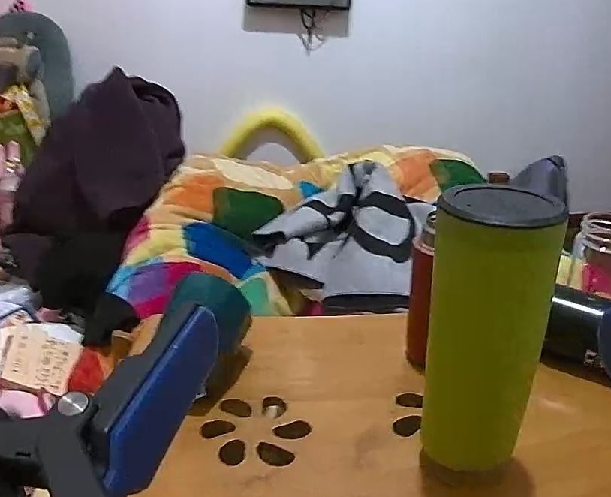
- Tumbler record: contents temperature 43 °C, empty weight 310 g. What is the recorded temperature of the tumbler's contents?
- The recorded temperature of the contents is 43 °C.
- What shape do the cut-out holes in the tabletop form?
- The holes are arranged like the petals of a flower.
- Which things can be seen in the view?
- Tumbler, red container, teal cup, wooden table, colourful cover, grey and black cloth, dark cloth, gripper.
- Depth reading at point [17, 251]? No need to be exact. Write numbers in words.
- eight hundred fifty-nine millimetres
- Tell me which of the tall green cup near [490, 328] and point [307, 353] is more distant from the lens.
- point [307, 353]
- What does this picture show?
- A wooden table holds a tall yellow-green tumbler and other containers, with a colourful patchwork cover and other fabric behind it and a blue and black gripper at the lower left.
